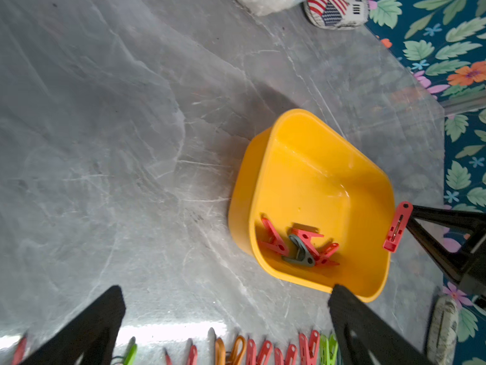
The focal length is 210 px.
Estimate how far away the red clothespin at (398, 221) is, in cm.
21.0
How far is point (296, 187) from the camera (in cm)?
29.8
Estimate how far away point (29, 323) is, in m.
0.160
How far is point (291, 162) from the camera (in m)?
0.296
